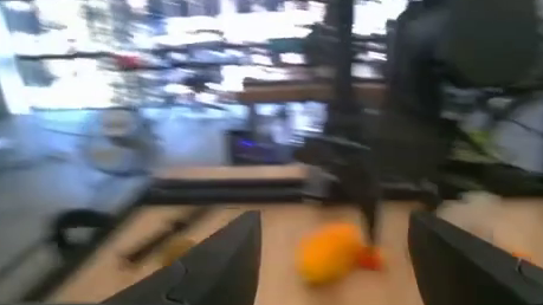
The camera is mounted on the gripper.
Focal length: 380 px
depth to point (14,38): 420cm.
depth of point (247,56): 390cm.
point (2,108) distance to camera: 412cm.
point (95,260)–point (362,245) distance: 37cm.
